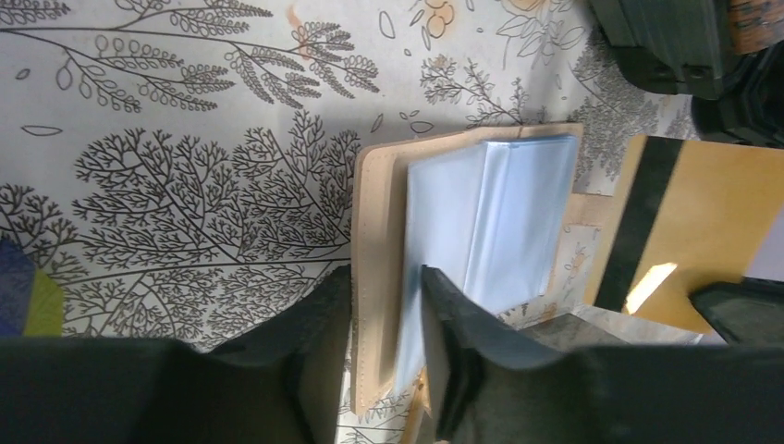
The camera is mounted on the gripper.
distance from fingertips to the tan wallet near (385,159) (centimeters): 4.7
